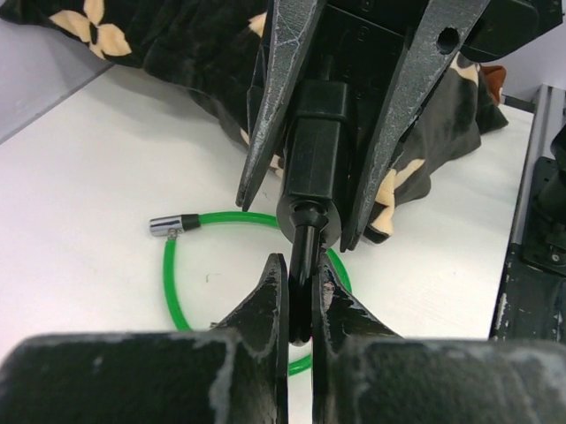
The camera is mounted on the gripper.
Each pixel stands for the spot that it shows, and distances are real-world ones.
Q: Pixel (452, 76) and pixel (407, 233): distance?
A: 21.3 centimetres.
Q: Verify: pixel (345, 57) has smaller depth from the camera than pixel (149, 135). Yes or no?
A: Yes.
Q: Depth reading at pixel (407, 233)?
A: 47.4 centimetres.
